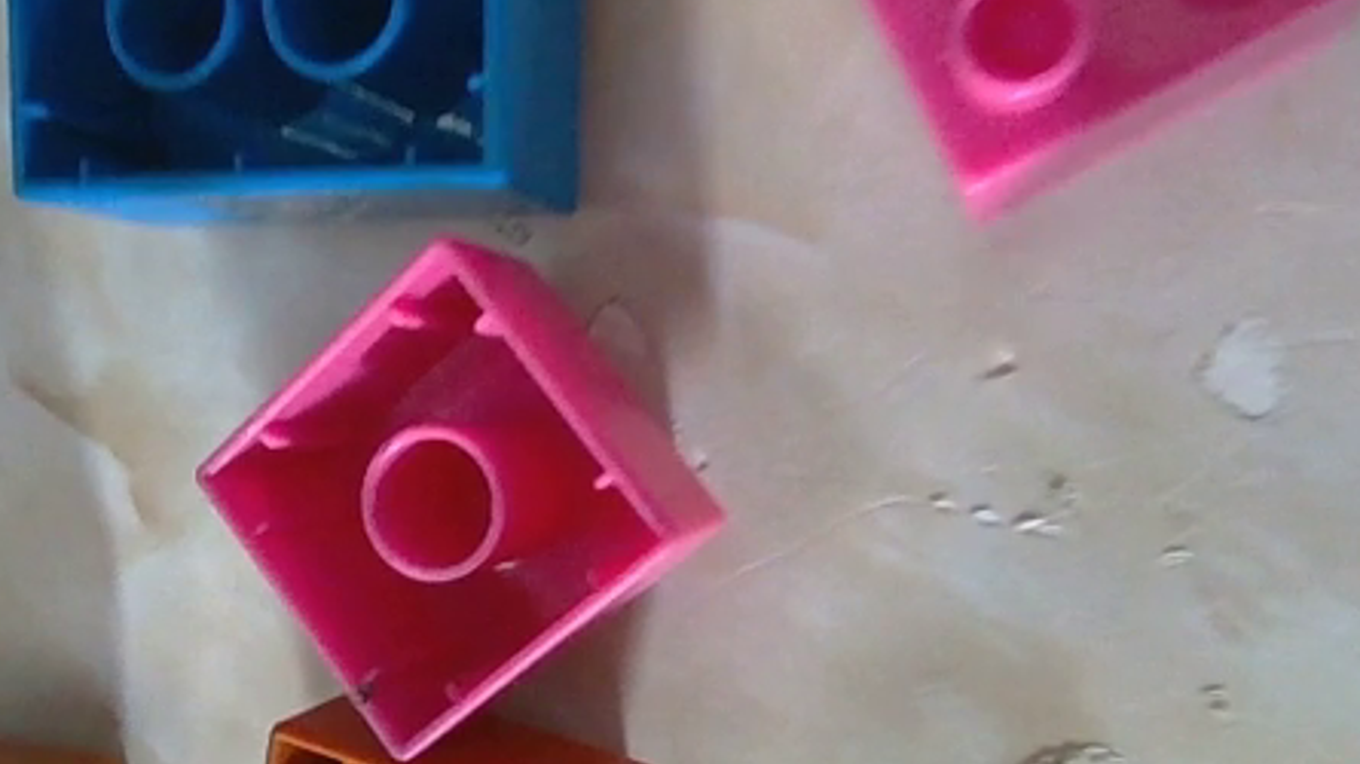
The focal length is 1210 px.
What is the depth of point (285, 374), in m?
0.128
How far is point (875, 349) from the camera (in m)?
0.110
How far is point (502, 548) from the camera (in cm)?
10.1
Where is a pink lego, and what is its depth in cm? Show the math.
Position in the image: (459, 490)
Endpoints: (287, 599), (606, 367)
Size in pixels = √((606 − 287)² + (599 − 367)²) = 394 px
Physical size ≈ 3.4 cm
Distance = focal length × physical size ÷ size in pixels = 1210 × 3.4 ÷ 394 = 10.4 cm
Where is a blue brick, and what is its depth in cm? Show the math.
Position in the image: (288, 10)
Endpoints: (10, 12), (582, 12)
Size in pixels = 582 − 10 = 572 px
Physical size ≈ 5.1 cm
Distance = focal length × physical size ÷ size in pixels = 1210 × 5.1 ÷ 572 = 10.8 cm
